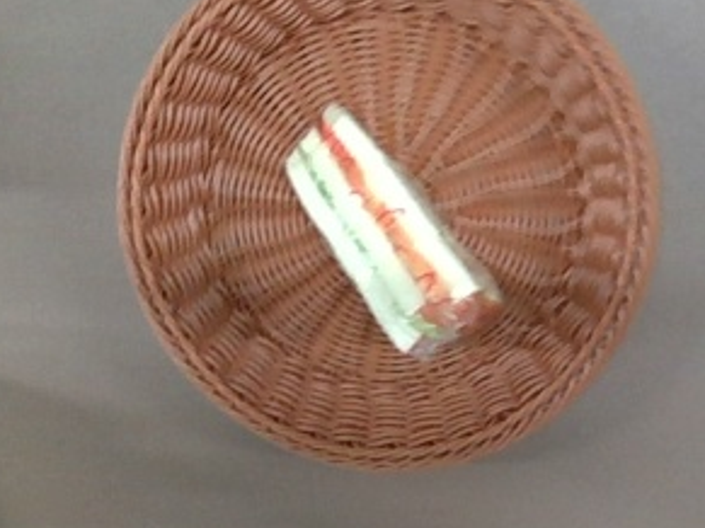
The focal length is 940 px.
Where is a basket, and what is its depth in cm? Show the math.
Pixel: (463, 59)
Edges: (196, 4), (582, 389)
Size in the image = sqrt((582 - 196)^2 + (389 - 4)^2) = 545 px
Physical size: about 29.0 cm
Distance = focal length * physical size / size in the image = 940 * 29.0 / 545 = 50.0 cm
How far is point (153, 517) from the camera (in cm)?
62.7
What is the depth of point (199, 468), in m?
0.616
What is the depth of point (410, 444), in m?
0.555
